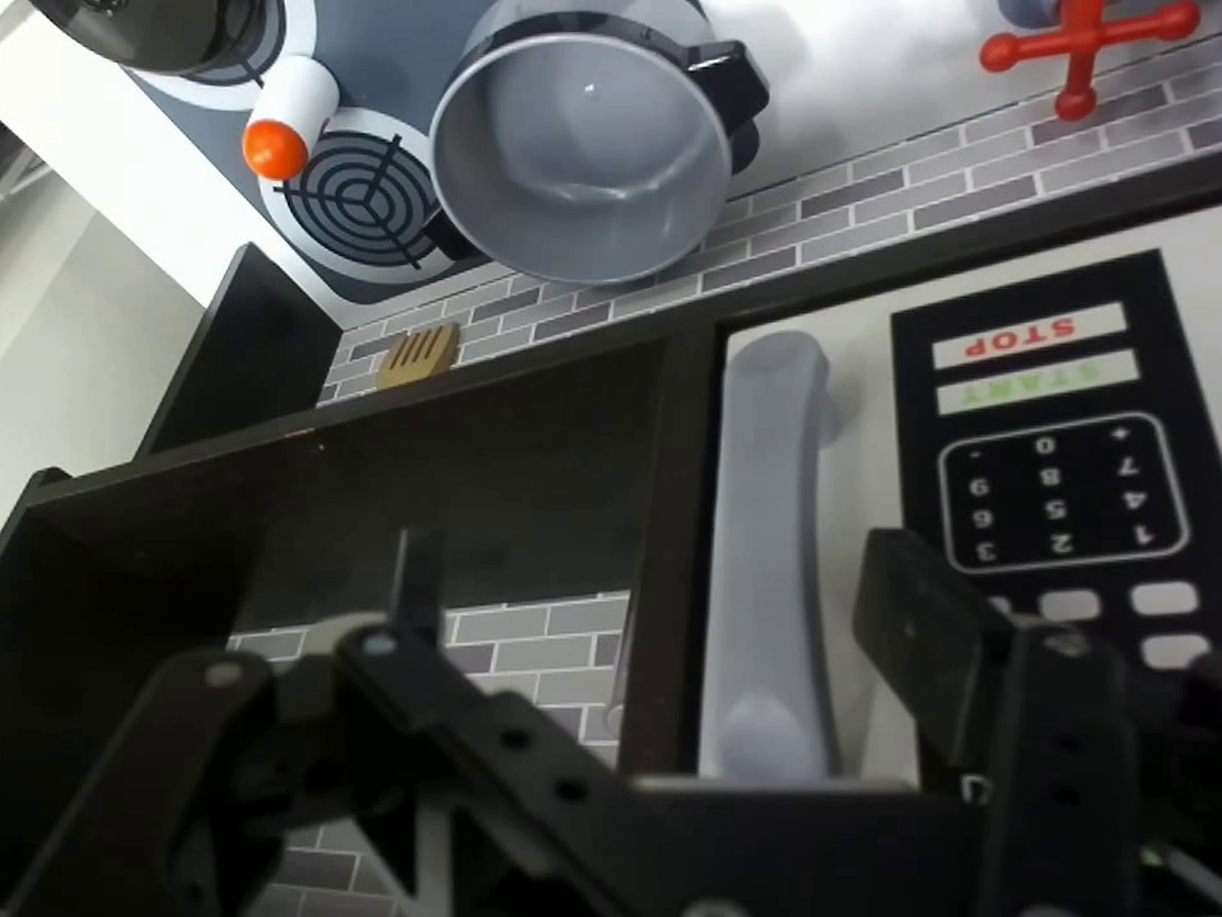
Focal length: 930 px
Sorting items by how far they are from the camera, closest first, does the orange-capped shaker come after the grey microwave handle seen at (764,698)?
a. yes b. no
a
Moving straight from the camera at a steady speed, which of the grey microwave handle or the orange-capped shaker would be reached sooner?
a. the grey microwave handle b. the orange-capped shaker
a
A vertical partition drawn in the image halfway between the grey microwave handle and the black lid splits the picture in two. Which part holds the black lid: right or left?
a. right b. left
b
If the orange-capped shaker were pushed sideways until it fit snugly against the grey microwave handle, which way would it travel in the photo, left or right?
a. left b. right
b
